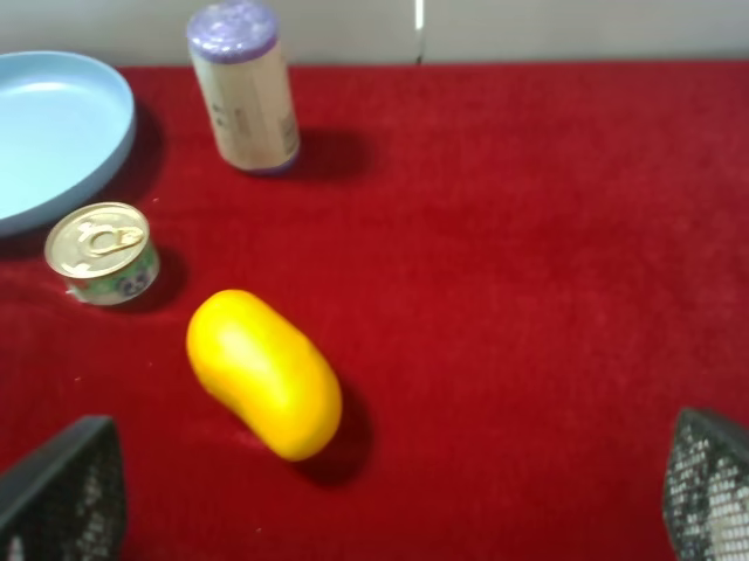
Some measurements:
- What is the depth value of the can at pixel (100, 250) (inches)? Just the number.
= 18.3
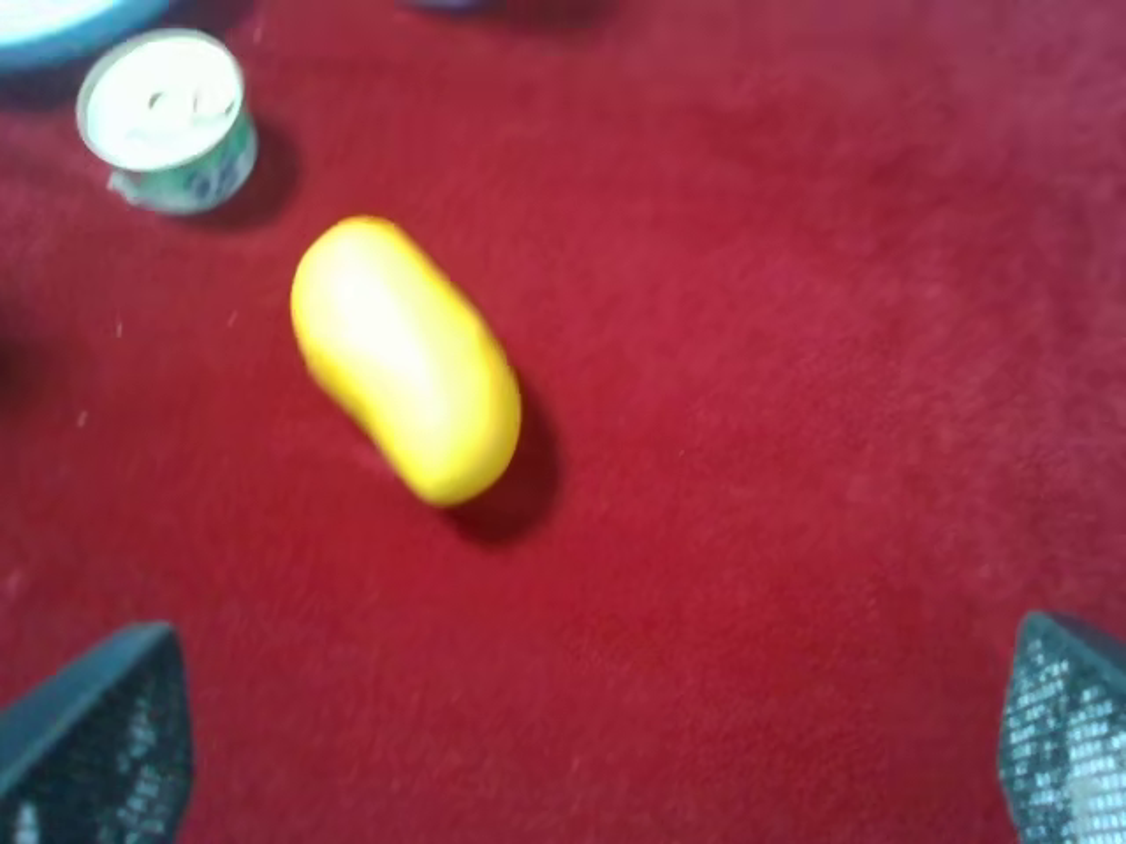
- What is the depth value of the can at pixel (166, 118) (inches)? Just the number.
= 17.0
